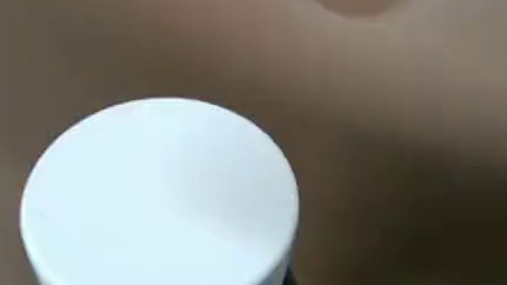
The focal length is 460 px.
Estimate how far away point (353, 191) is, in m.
0.367
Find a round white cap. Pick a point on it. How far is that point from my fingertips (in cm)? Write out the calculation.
Where the fingertips would meet: at (175, 269), depth: about 15.6 cm
Round white cap: at (159, 211), depth: about 9.1 cm
Forward = object depth - fingertip depth = 9.1 - 15.6 = -6.5 cm
Right of the fingertips: about 0.0 cm
Down from the fingertips: about -3.3 cm
Total distance = sqrt(forward^2 + right^2 + down^2) = sqrt((-6.5)^2 + 0.0^2 + (-3.3)^2) = 7.3 cm
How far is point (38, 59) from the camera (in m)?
0.353
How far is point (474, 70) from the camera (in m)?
0.402
